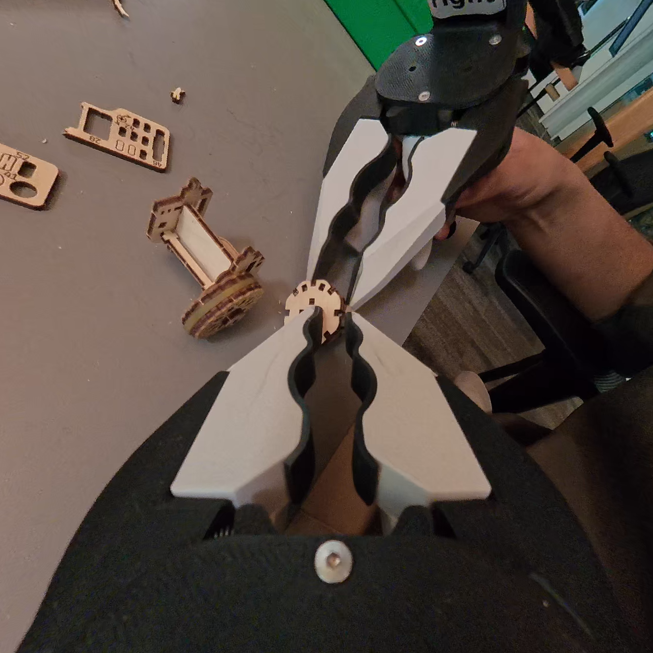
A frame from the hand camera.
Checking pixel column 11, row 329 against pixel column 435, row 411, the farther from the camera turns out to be pixel column 11, row 329.
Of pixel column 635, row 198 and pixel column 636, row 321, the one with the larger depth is pixel column 635, row 198.
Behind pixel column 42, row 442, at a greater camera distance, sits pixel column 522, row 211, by 155 mm.
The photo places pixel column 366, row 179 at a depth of 179 mm.
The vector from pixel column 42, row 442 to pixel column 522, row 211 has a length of 320 mm.
